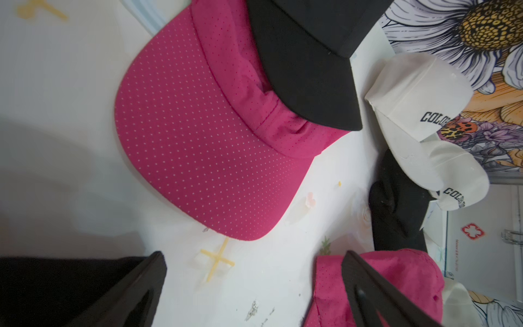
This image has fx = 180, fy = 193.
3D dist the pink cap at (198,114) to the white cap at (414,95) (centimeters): 30
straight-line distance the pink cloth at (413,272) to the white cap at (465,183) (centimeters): 36
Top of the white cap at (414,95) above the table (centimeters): 9
